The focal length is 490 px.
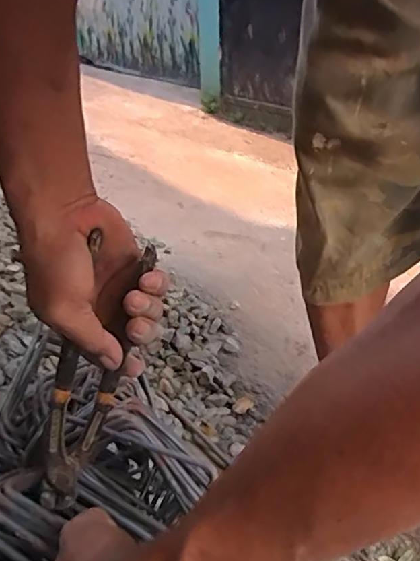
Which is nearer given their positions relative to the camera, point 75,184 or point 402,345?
point 402,345

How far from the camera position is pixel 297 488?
0.188 meters

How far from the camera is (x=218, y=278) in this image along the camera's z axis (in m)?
1.074

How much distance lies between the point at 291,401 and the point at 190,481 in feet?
0.765

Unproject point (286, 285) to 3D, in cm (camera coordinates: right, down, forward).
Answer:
(16.1, 1.3, 100.7)

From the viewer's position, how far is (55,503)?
15.50 inches

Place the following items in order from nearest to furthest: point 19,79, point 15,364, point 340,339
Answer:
point 19,79, point 340,339, point 15,364

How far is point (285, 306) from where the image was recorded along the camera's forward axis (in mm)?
961

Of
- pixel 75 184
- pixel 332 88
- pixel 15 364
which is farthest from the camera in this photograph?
pixel 15 364

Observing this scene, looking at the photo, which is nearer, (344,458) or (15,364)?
(344,458)

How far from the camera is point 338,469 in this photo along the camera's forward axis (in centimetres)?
17.7

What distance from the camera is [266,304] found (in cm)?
97.7

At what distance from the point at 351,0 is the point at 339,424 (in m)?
0.338

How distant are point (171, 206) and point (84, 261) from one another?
1603 millimetres

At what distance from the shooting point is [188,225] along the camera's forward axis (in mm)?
1399

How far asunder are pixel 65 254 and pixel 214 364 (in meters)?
0.572

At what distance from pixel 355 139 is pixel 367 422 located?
0.941ft

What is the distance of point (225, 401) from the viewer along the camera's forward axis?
0.806 metres

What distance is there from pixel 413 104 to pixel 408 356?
29.3 centimetres

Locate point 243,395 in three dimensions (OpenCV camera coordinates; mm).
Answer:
(59, 195, 811)

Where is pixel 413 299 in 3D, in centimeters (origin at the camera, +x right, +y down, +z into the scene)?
(8.2, 0.8, 18.8)

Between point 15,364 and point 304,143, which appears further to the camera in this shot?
point 15,364

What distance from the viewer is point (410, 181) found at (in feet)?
1.383
